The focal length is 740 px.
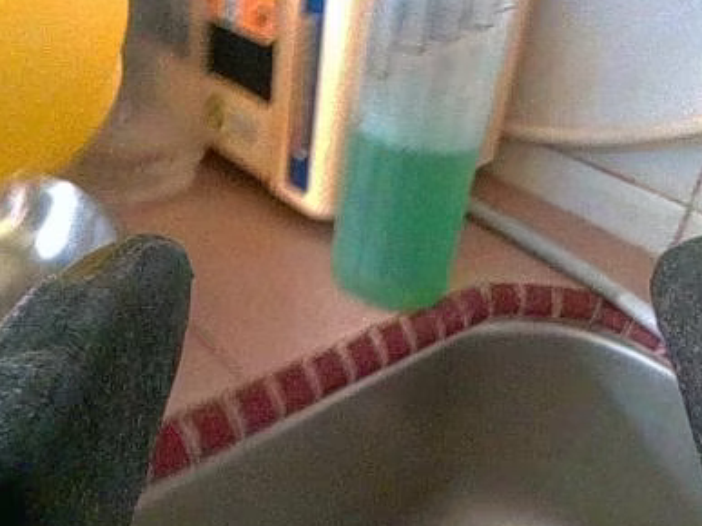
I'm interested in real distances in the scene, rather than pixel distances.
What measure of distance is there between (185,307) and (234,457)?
18.4 centimetres

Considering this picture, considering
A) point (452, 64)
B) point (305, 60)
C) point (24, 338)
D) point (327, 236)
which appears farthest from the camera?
point (327, 236)

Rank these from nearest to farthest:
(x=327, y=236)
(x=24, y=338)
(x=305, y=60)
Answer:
1. (x=24, y=338)
2. (x=305, y=60)
3. (x=327, y=236)

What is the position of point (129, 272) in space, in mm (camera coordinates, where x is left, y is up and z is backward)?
(25, -1, -81)

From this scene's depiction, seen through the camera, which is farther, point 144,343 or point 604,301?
point 604,301

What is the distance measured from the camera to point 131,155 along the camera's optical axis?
1.296 feet

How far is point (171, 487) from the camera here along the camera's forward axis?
0.255m

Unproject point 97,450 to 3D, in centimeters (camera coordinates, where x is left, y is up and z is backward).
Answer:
(2.4, -1.7, -6.9)

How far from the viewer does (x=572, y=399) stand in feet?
1.219

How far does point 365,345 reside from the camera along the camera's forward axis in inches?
12.65

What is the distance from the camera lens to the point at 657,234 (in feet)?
1.381

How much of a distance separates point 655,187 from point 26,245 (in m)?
0.337

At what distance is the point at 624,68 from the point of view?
41.1 cm

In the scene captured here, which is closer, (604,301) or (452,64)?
(452,64)

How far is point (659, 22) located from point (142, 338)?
39.0 centimetres

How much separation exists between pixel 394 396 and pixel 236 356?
0.249ft

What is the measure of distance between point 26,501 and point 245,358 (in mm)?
245

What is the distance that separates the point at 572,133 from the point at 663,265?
1.171 ft

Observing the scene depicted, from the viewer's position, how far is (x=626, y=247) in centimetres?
42.8

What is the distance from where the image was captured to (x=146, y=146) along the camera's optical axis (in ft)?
1.301

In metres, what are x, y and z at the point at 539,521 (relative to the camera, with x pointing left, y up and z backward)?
(-0.101, -0.138, -0.398)

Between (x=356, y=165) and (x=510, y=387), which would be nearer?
(x=356, y=165)

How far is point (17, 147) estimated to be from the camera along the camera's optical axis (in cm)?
20.6
